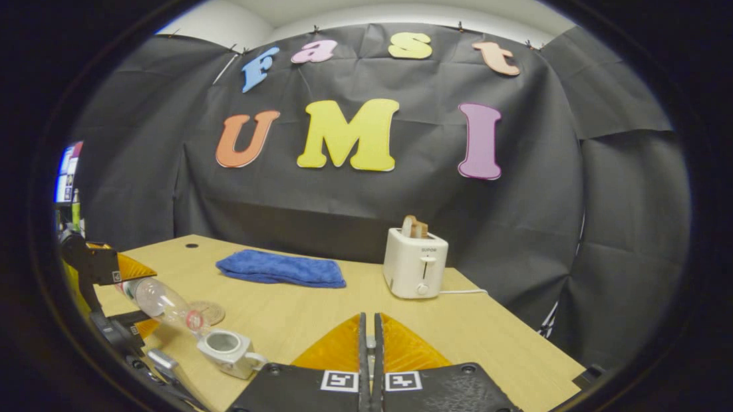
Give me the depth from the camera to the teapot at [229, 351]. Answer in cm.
13.9
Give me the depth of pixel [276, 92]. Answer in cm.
75.4
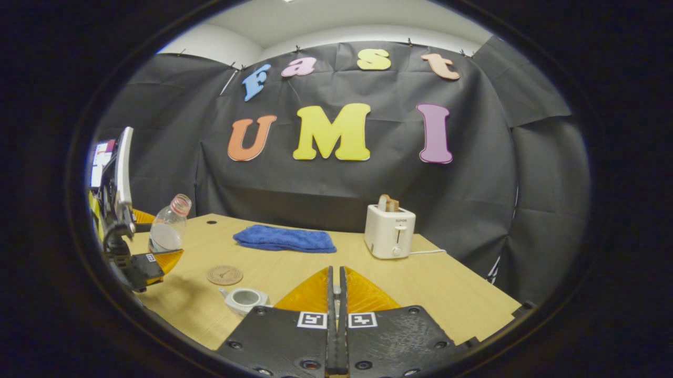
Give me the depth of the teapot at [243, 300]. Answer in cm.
18.5
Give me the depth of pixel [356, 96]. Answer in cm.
60.5
